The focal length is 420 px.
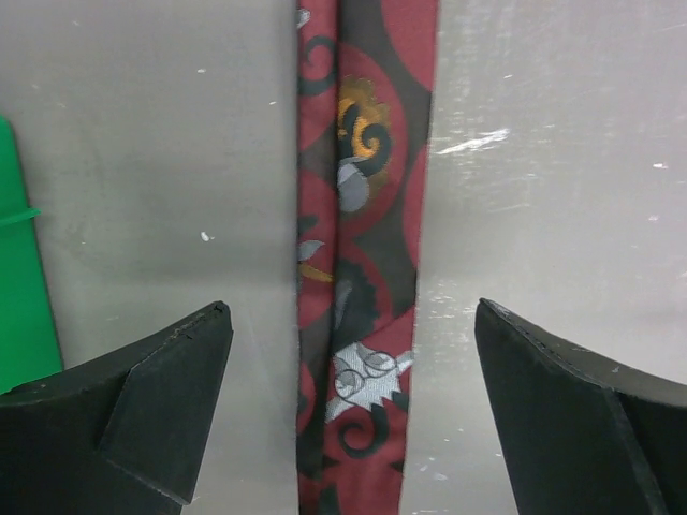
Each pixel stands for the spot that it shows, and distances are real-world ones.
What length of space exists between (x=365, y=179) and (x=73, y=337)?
15.0 cm

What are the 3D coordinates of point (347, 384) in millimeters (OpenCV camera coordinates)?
(-1, 51, 168)

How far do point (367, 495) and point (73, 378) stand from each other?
11.9 cm

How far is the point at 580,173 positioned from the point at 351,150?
0.093 m

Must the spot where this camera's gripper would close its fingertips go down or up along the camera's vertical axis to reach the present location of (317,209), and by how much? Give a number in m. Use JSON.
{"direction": "up", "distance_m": 0.038}

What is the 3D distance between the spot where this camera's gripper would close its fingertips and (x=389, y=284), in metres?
0.021

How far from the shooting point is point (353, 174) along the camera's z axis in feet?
0.501

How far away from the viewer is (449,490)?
0.220 m

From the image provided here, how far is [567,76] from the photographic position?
6.10 inches

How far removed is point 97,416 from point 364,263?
4.11 inches

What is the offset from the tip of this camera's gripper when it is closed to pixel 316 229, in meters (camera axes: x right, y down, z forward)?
(-0.014, -0.031, 0.016)

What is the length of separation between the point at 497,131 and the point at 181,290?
14.6 centimetres

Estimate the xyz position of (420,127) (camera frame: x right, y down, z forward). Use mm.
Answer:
(25, -46, 146)

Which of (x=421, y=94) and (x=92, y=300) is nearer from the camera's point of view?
(x=421, y=94)

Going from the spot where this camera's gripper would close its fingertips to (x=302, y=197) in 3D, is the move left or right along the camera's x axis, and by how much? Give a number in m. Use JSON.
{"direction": "left", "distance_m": 0.019}

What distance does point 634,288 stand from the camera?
0.183 metres

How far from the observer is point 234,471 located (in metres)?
0.214

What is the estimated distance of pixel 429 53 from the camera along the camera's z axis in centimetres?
13.9

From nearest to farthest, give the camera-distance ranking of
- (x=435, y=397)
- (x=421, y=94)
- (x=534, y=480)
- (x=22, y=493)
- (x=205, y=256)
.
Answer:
1. (x=22, y=493)
2. (x=534, y=480)
3. (x=421, y=94)
4. (x=205, y=256)
5. (x=435, y=397)

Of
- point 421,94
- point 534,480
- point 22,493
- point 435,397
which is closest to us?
point 22,493

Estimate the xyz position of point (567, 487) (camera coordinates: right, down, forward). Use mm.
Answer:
(44, 47, 84)

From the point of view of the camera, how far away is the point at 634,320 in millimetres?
188

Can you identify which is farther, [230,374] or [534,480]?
[230,374]

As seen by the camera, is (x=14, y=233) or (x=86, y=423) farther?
(x=14, y=233)

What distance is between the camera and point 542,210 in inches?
6.74

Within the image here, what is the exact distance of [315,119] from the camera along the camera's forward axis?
152 mm

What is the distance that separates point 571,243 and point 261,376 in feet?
0.491
